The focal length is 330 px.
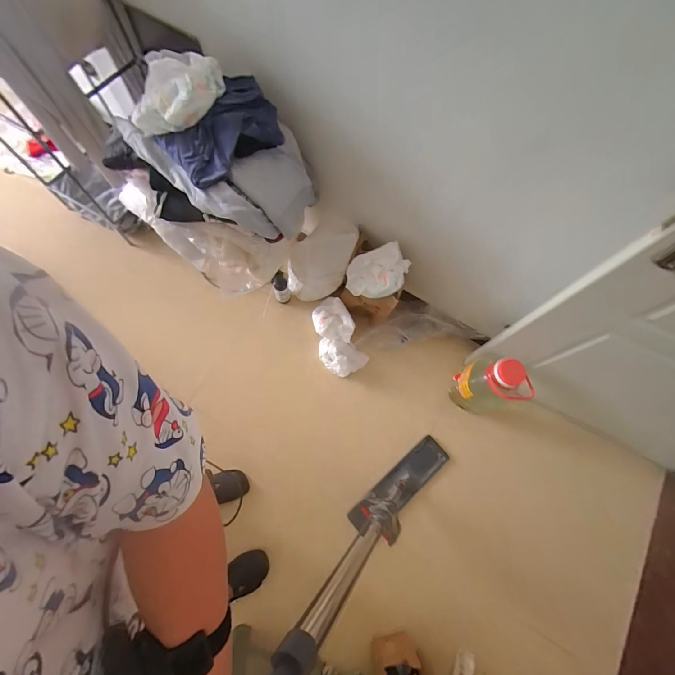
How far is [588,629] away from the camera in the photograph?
3.391 ft

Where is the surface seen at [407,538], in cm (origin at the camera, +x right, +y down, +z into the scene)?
(23.9, 68.9, 114.7)

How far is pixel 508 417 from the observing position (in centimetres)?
127.1

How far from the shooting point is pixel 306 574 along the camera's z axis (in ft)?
3.45

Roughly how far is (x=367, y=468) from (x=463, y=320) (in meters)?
0.68

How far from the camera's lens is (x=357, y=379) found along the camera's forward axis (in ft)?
4.39

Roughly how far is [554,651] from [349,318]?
4.076 ft

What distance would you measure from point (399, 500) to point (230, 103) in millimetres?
1297

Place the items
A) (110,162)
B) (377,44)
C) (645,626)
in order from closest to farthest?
1. (377,44)
2. (110,162)
3. (645,626)

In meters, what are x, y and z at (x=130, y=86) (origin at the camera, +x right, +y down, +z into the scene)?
(-0.902, -1.093, 1.456)

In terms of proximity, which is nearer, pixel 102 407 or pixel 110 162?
pixel 102 407

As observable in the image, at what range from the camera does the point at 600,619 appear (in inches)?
41.26

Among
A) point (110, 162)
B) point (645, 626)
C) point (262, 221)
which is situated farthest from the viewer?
point (645, 626)

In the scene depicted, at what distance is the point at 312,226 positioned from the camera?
4.698 feet

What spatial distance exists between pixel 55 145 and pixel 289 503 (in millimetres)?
1401

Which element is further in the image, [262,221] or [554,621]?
[554,621]

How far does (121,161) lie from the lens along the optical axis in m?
1.00

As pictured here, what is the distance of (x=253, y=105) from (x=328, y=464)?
44.84 inches

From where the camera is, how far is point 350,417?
1285 mm

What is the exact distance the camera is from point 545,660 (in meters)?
1.00

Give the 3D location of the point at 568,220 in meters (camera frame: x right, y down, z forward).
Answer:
(0.742, -0.377, 1.073)

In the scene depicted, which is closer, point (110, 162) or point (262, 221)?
point (262, 221)

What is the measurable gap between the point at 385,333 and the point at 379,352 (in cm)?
8.2
